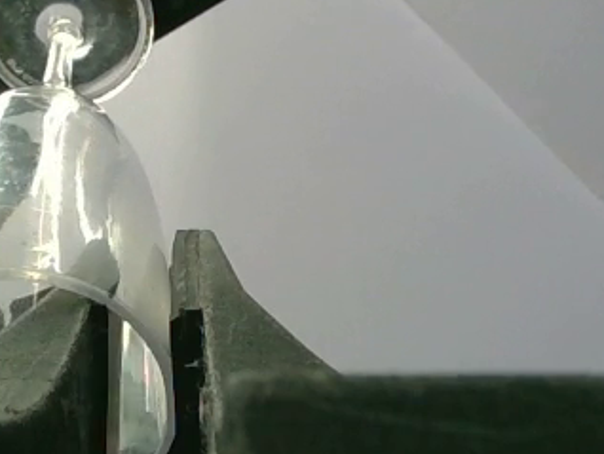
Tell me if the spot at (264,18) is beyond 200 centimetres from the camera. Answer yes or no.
no
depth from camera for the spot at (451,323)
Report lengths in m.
0.721 metres
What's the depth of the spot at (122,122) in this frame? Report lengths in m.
0.770 metres
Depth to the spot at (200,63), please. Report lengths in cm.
80.2 centimetres
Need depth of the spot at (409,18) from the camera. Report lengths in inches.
33.1 inches
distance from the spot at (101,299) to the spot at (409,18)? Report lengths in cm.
78.7 centimetres
